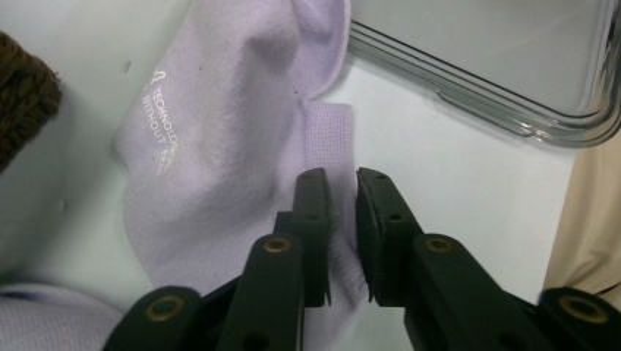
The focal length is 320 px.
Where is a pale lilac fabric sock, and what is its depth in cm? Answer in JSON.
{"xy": [227, 129], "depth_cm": 9.0}
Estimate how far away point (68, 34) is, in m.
0.119
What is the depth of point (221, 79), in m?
0.093
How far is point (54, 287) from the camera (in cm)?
9.8
